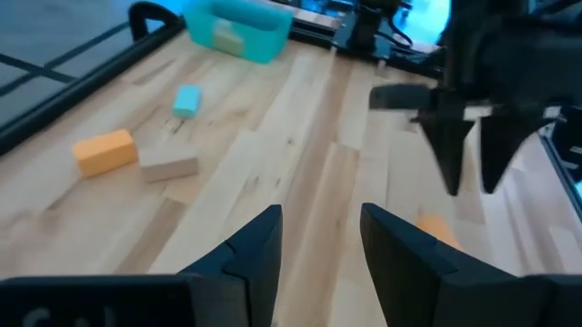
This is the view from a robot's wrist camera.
The camera's distance to the tan block @ (168, 162) comes out to 33.6 centimeters.
The light blue block @ (186, 101) lies at roughly 43.4 centimeters from the camera.
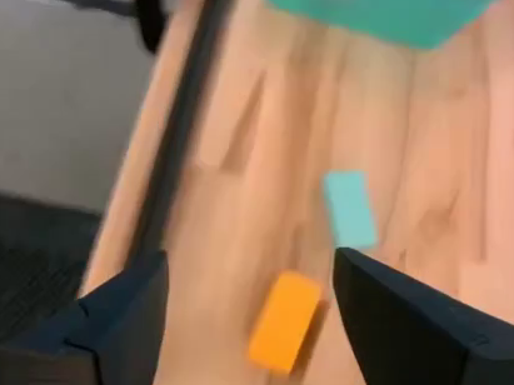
The camera's distance to the orange block @ (293, 299) comes out to 26.5 centimeters.
The light blue block @ (352, 220) lies at roughly 30.2 centimeters from the camera.
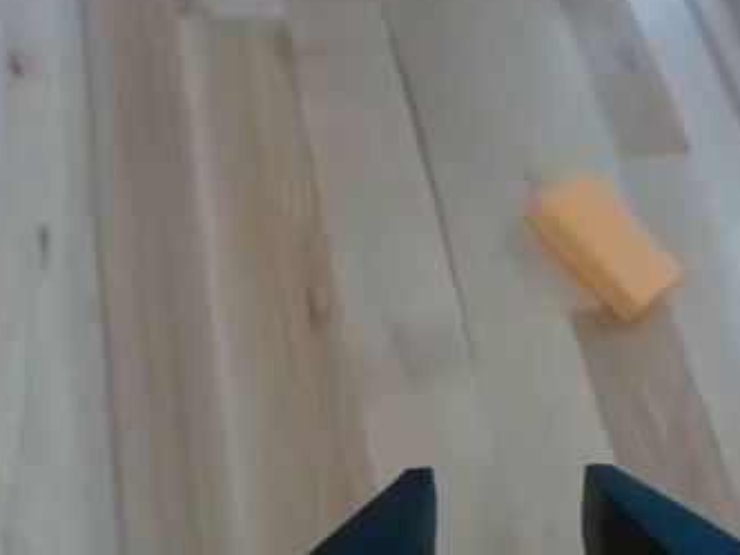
The camera's distance to the orange block comes out to 27.8 centimeters.
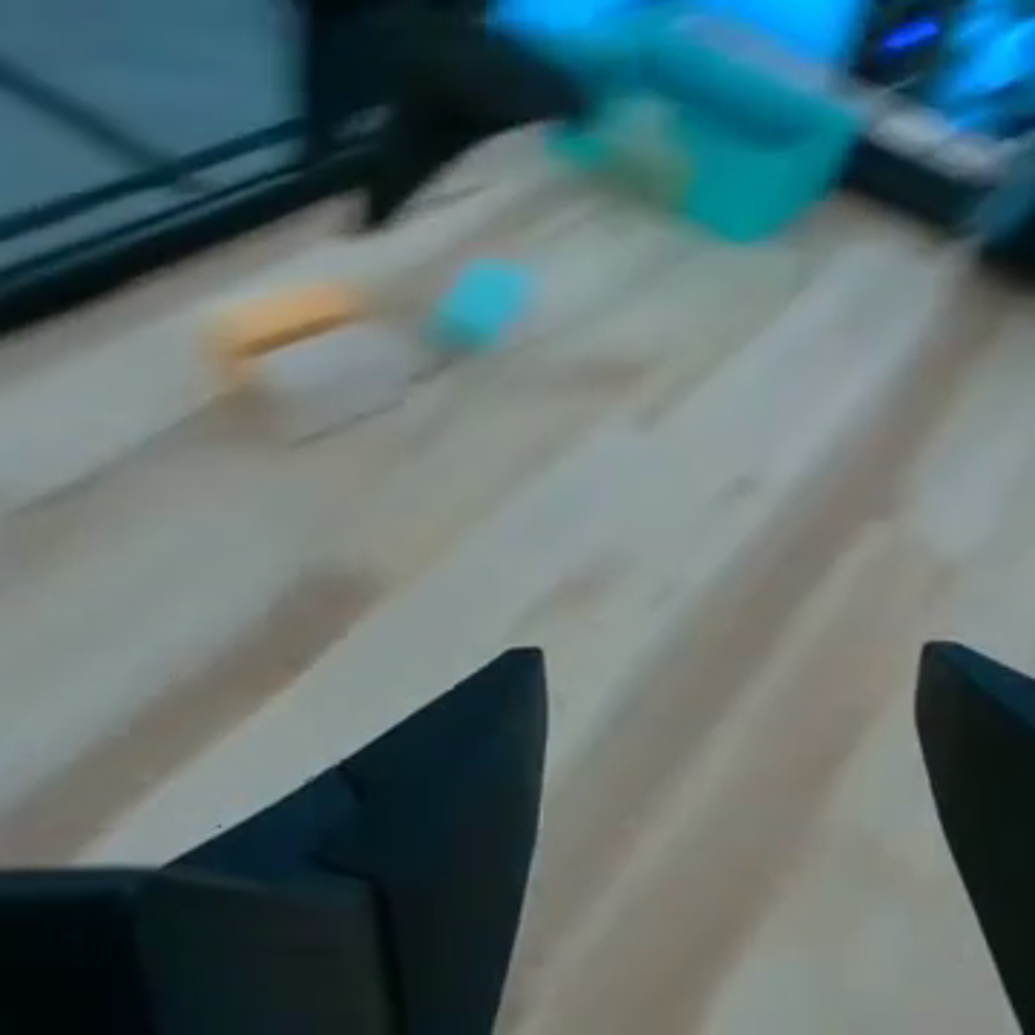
The camera's distance to the teal-blue block @ (484, 300) comes out to 47.2 centimeters.
